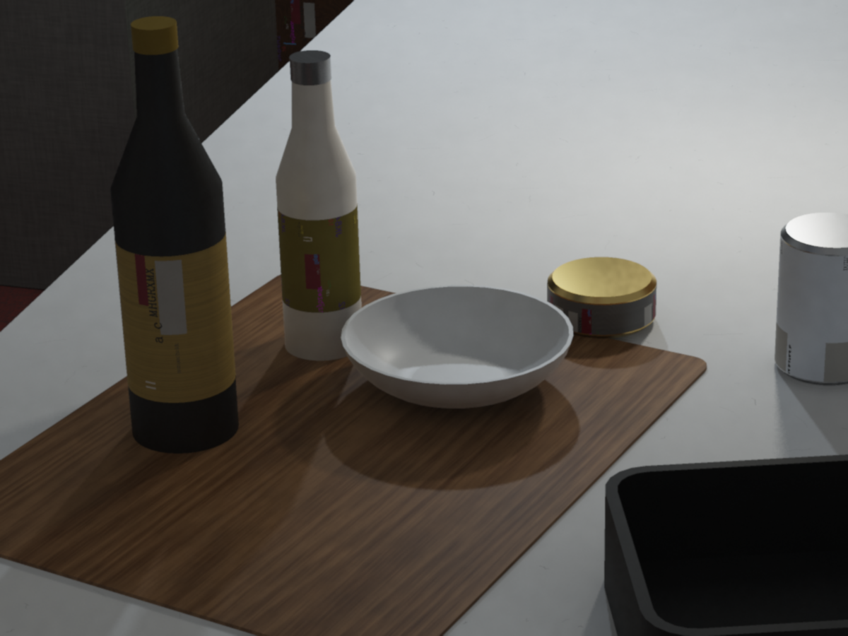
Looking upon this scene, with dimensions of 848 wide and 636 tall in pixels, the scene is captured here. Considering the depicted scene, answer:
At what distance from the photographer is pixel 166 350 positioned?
1.522m

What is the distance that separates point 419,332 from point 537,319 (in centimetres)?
9.1

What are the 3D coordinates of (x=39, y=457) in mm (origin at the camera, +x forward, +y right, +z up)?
(1555, -269, -98)

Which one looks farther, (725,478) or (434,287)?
(434,287)

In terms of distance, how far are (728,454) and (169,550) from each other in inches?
15.48

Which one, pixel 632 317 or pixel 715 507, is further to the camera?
pixel 632 317

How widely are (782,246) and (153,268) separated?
18.02 inches

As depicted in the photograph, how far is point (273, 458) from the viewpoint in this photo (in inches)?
60.83

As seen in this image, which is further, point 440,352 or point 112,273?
point 112,273

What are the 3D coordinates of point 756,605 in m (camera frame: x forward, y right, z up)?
(1.359, 0.203, -0.176)

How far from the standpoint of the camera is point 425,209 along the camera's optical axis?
1962mm

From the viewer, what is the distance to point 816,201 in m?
1.955

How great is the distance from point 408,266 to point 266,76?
2.148 meters

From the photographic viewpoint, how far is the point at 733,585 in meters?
1.381

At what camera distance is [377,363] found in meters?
1.648

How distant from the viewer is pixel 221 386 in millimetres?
1550

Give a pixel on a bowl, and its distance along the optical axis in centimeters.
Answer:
(457,344), 168.7 centimeters

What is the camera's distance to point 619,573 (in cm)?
131.5

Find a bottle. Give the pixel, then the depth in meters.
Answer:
(316, 218), 1.635 meters
